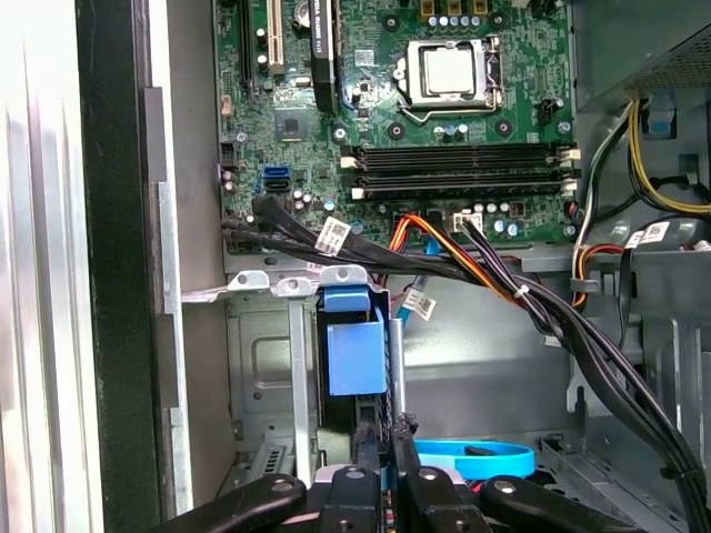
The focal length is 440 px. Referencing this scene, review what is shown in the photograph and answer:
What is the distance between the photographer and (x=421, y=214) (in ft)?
0.969

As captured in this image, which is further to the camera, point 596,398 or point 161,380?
point 596,398

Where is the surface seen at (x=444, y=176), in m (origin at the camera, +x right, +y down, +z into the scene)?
(0.060, -0.064, 0.294)

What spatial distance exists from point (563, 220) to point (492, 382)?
0.127m

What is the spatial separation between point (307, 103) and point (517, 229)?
0.551ft

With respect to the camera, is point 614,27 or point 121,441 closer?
point 121,441

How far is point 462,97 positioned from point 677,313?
184mm

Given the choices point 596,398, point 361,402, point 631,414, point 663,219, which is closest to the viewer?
point 361,402

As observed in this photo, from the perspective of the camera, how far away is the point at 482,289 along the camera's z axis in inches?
12.67

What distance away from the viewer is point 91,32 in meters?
0.139

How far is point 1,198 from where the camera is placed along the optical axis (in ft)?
1.006

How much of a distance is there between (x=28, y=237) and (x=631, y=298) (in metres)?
0.393

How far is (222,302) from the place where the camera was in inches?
11.98

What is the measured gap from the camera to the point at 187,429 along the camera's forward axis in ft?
0.491

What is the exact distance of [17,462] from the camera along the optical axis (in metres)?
0.311

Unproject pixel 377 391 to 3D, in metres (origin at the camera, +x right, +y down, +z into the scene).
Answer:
(0.008, 0.044, 0.162)

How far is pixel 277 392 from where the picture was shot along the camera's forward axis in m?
0.313

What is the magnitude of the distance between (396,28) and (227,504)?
0.304 metres

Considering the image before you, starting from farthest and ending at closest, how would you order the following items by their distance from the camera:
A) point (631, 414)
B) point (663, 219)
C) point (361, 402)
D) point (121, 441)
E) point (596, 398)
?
1. point (663, 219)
2. point (596, 398)
3. point (631, 414)
4. point (361, 402)
5. point (121, 441)

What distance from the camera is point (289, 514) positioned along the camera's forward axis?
0.098 meters

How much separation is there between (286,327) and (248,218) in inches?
3.20

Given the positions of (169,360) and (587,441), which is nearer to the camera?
(169,360)

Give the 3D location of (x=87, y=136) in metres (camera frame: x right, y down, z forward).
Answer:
(-0.086, -0.043, 0.139)
